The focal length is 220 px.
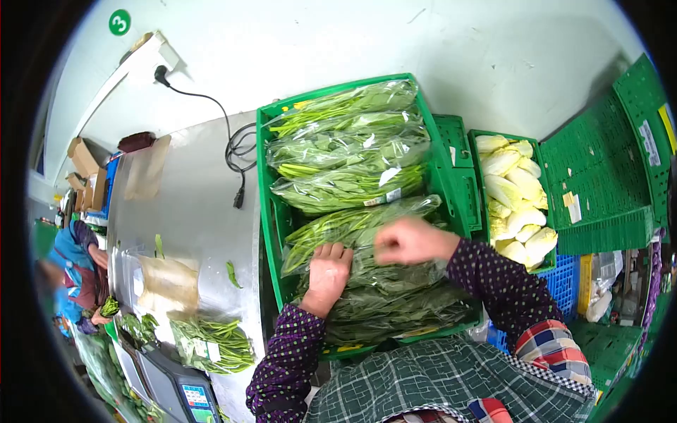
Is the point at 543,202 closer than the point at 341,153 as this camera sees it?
No

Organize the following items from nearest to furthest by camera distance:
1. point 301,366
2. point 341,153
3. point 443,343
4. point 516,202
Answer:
point 443,343
point 301,366
point 341,153
point 516,202

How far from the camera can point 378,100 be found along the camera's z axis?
0.462m

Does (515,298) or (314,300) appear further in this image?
(314,300)

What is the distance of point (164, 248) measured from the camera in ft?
1.800

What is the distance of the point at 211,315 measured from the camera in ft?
1.569

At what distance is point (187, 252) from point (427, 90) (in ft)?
3.027

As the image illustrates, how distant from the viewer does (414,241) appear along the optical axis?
0.333 m

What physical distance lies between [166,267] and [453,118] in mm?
1160

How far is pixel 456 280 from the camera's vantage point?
0.316m

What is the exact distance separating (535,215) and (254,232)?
1046mm

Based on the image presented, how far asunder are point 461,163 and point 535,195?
40.0 centimetres

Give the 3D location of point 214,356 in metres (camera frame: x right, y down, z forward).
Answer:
(-0.400, 0.426, 0.393)

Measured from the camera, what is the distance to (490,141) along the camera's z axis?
75.9 cm

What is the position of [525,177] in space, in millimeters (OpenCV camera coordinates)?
(699, -115, 689)

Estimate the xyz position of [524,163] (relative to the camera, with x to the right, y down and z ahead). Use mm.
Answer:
(735, -184, 723)

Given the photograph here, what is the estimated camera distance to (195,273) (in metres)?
0.519

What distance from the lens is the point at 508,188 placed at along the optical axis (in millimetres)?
665

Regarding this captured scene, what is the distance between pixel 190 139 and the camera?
0.626m

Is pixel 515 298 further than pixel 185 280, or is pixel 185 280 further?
pixel 185 280

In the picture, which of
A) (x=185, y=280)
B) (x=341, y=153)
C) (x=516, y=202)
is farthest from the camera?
(x=516, y=202)

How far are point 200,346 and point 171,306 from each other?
0.203 meters

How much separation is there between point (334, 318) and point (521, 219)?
0.792 meters
